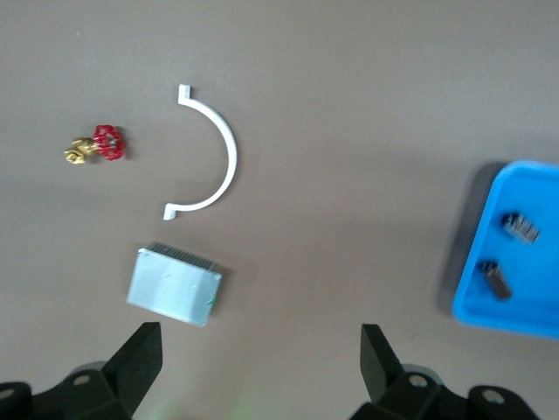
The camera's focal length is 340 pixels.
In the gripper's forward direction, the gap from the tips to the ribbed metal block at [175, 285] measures 14 in.
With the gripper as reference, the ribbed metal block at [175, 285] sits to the left.
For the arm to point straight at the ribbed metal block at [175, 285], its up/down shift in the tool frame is 3 in down.
